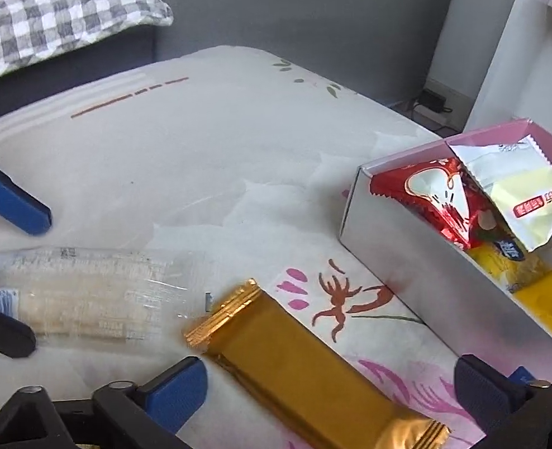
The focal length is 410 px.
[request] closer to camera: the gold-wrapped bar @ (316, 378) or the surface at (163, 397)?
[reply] The surface at (163, 397).
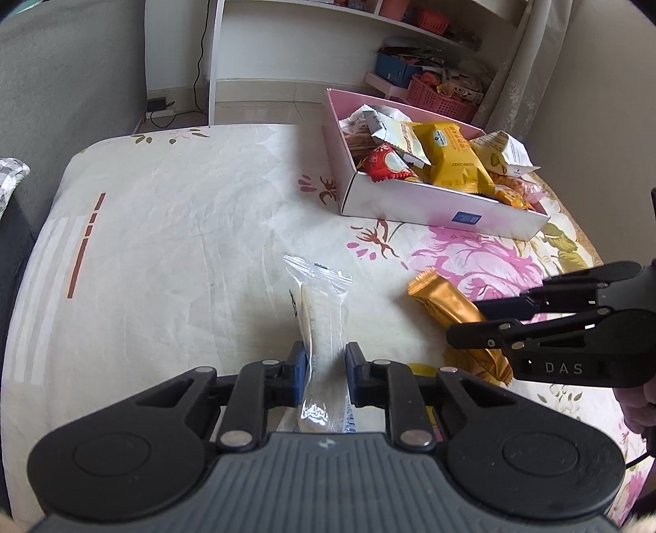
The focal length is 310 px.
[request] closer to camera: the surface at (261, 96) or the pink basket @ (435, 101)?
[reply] The pink basket @ (435, 101).
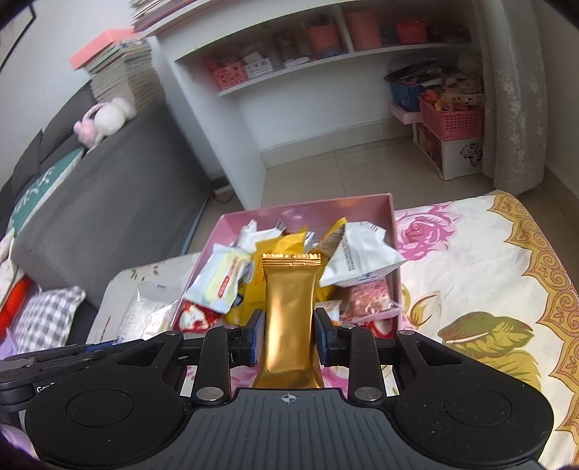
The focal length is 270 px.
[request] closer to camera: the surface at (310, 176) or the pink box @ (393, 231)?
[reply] The pink box @ (393, 231).
